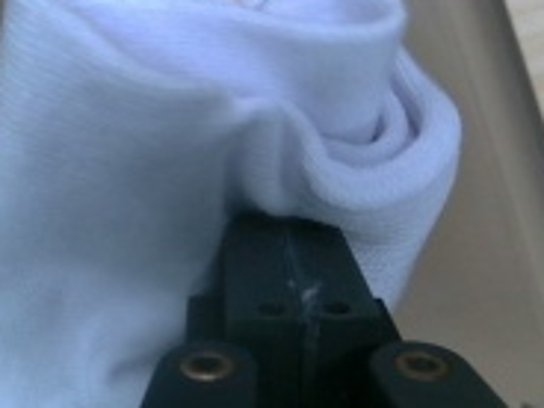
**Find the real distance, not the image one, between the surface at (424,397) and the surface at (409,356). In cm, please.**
0.8 centimetres

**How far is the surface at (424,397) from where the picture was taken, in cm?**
6.6 centimetres

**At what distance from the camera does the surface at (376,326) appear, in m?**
0.077 metres

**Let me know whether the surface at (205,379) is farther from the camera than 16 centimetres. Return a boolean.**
False

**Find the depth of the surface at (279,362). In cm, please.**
7.6 centimetres

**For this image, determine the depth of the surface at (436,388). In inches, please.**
2.7 inches

